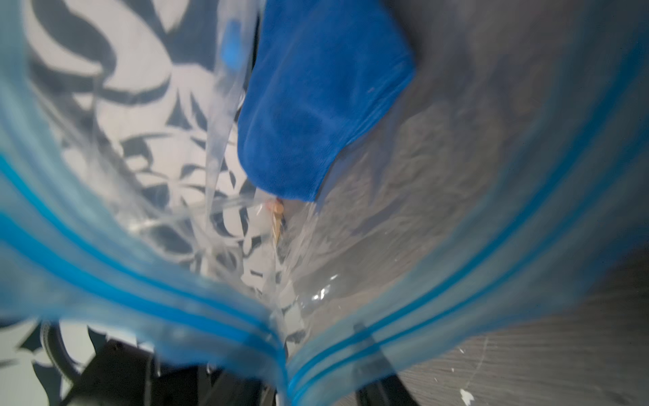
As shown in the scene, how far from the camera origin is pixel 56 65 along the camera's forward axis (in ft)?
1.298

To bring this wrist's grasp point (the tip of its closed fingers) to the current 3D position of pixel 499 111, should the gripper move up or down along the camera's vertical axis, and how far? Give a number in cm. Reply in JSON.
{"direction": "up", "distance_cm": 8.3}

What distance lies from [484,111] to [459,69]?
0.020 m

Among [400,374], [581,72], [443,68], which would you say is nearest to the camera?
[581,72]

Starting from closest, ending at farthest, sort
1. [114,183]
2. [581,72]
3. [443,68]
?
[581,72] < [443,68] < [114,183]

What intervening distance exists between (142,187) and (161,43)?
0.424m

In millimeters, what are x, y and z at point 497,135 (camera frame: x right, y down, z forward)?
(70, -25, 86)

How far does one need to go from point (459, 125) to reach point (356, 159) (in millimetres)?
77

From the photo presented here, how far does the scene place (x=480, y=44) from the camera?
0.280ft

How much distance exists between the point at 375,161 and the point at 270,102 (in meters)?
0.089

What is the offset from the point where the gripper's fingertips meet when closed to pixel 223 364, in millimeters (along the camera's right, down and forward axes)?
(-68, 62, 77)

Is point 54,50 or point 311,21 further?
point 54,50

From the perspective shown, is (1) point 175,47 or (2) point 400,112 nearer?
(2) point 400,112

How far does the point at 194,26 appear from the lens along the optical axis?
41.5 centimetres

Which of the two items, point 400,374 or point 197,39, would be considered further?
point 197,39

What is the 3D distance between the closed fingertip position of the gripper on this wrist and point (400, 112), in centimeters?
11.5

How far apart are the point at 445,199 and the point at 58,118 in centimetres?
65.8

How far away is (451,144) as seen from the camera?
0.104 metres

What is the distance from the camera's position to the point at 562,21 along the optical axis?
0.064 metres

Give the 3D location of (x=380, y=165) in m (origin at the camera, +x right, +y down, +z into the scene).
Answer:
(0.044, -0.024, 0.148)

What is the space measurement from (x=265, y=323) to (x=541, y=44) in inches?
14.68

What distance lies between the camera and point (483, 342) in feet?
0.369

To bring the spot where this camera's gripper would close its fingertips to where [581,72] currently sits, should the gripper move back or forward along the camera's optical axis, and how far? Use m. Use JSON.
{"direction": "back", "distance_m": 0.032}

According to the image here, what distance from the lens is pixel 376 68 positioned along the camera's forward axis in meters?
0.120

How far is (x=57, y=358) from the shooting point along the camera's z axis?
59.2 centimetres

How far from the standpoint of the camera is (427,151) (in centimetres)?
11.6

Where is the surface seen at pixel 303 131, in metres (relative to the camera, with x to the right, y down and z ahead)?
(-0.007, -0.051, 0.167)
